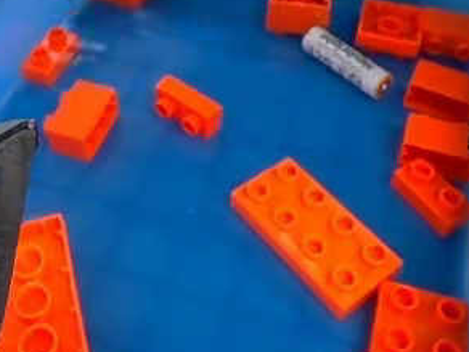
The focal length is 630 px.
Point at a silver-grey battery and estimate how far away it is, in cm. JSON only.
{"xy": [342, 58], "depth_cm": 29.4}
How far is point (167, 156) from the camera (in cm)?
26.5
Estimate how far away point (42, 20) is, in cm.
30.6
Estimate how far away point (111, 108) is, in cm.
27.4
